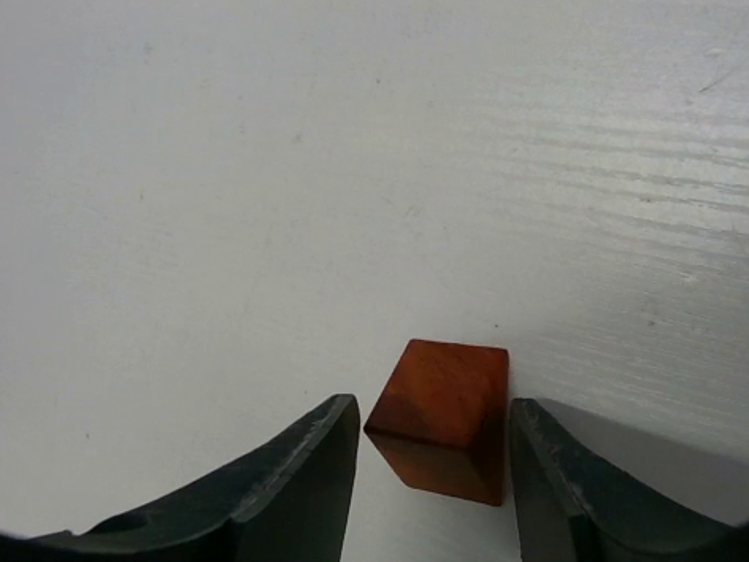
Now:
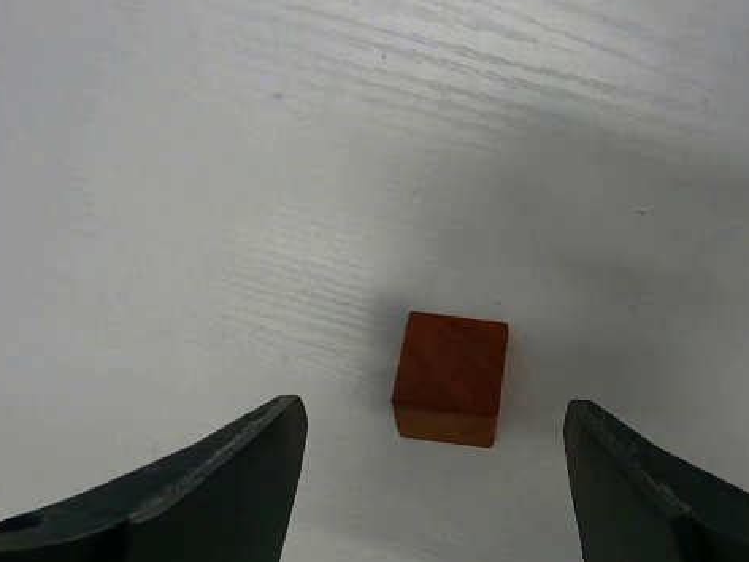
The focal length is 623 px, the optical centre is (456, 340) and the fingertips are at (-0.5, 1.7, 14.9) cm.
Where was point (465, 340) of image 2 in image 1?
[456, 367]
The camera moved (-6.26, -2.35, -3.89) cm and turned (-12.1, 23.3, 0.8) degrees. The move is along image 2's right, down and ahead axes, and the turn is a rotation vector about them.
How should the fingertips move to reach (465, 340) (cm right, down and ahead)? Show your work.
Same point in image 1: (456, 367)
Lens distortion: small
Without the rotation = (456, 367) rotated by (12.1, -23.3, -0.8) degrees = (184, 231)
Shift in x = 184 - 465 = -281 px
Pixels from centre = 184 - 456 = -272 px
Depth = (focal length · move right - pixels from centre · move ahead) / shift = (623 · (-6.26) - (-272) · (-3.89)) / (-281) = (-3899.98 - 1058.08) / (-281) = -4958.06 / (-281) = 17.6 cm
Right of the camera = (x - centre x) · depth / focal length = (465 - 456) · 17.6 / 623 = 0.3 cm
Down from the camera = (y - centre y) · depth / focal length = (340 - 340) · 17.6 / 623 = 0.0 cm
From the fingertips = (right, down, depth) - fingertips = (0.3, 0.0, 17.6) - (-0.5, 1.7, 14.9) = (0.8, -1.7, 2.7) cm
Would the fingertips close on that exact spot? no
